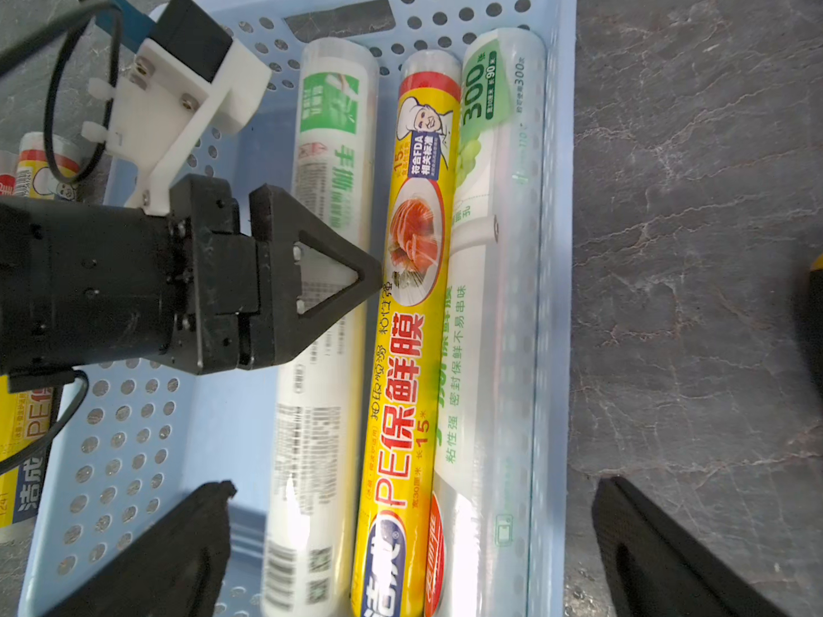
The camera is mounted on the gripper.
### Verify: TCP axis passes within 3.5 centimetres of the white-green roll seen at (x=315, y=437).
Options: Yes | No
No

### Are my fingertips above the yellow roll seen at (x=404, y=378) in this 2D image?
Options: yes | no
no

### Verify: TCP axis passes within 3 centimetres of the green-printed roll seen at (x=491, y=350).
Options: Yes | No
No

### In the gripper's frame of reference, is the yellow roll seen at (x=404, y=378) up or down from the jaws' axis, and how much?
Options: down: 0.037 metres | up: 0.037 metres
down: 0.037 metres

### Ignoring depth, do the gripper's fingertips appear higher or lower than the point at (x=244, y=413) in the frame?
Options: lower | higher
lower

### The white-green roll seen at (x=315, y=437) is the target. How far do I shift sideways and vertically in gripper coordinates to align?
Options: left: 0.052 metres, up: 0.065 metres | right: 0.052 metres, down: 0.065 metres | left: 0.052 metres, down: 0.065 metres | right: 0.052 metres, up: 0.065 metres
left: 0.052 metres, down: 0.065 metres

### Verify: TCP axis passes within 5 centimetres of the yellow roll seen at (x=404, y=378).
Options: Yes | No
Yes

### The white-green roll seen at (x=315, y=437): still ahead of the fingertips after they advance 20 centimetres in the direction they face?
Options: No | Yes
No

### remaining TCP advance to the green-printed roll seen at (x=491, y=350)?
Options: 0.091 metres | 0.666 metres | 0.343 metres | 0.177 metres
0.091 metres

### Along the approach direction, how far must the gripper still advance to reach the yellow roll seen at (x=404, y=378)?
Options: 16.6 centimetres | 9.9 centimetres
9.9 centimetres

